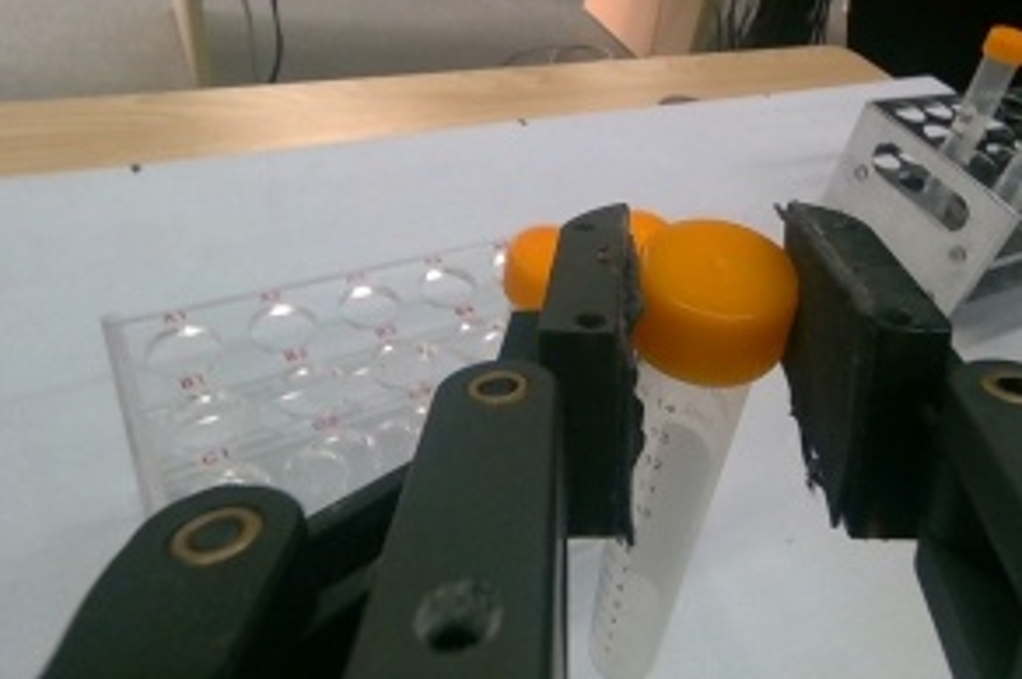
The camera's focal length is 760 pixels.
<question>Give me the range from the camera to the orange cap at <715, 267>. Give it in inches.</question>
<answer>roughly 4.0 in</answer>
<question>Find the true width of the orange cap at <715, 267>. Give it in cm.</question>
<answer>roughly 1.9 cm</answer>
